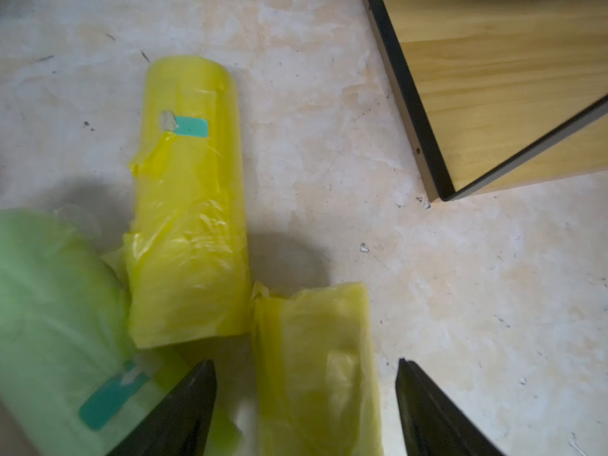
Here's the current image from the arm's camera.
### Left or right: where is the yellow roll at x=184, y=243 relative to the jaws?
Going by the photo, left.

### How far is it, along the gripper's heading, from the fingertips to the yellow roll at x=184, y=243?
About 32mm along the axis.

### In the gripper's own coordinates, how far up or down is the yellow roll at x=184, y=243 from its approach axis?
The gripper should go 35mm up.

